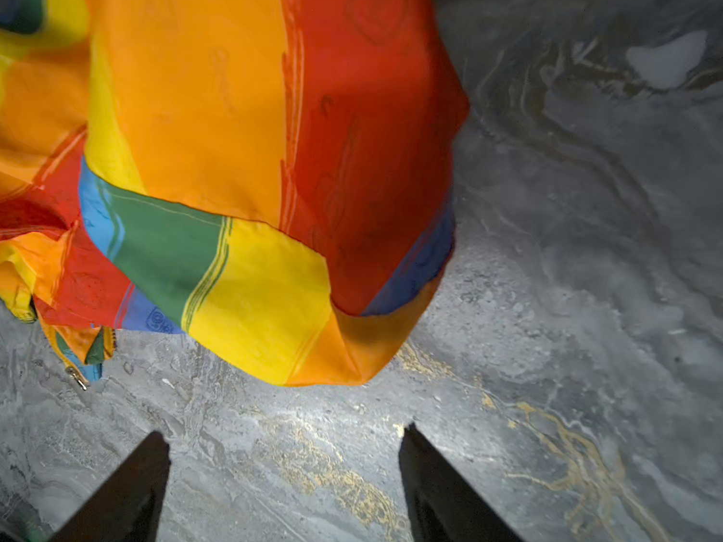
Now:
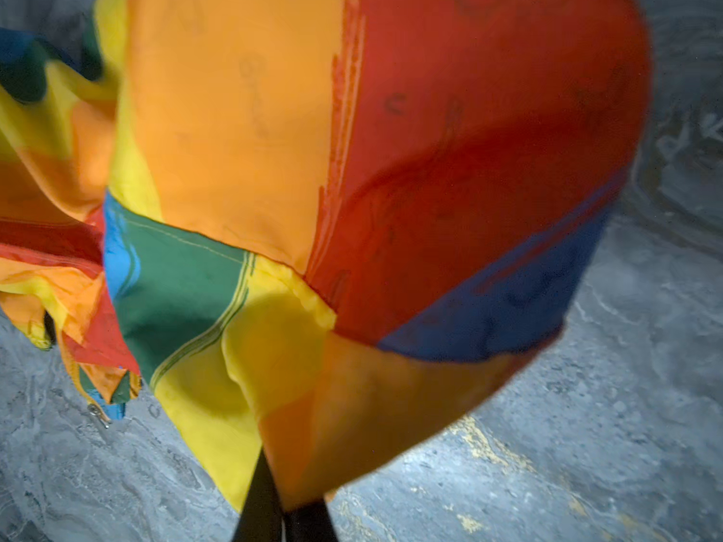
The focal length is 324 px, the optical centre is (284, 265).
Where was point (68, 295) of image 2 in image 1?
[36, 257]
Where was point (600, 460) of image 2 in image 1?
[504, 357]
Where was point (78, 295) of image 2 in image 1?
[45, 256]
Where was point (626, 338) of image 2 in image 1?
[521, 246]
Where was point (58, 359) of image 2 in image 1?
[39, 329]
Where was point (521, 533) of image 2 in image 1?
[444, 432]
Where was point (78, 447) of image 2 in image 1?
[59, 413]
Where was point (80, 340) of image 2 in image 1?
[50, 302]
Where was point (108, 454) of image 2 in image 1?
[88, 416]
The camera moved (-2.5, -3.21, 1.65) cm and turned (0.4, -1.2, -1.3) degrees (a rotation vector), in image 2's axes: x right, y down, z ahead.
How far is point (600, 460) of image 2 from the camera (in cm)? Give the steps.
In image 1: (504, 357)
Lens distortion: small, but non-square pixels can throw off triangulation
Depth by eye ≈ 13.7 cm
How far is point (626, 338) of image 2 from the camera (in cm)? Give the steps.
In image 1: (521, 246)
Lens distortion: small
Without the rotation = (521, 246) rotated by (-0.4, 1.2, 1.3) degrees = (532, 254)
Shift in x = 532 − 626 = -94 px
Pixels from centre = 532 − 284 = 248 px
Depth = (focal length × move right − pixels from centre × move ahead) ÷ shift = (324 × (-2.5) − 248 × 1.65) ÷ (-94) = (-810 − 409.2) ÷ (-94) = -1219.2 ÷ (-94) = 13.0 cm
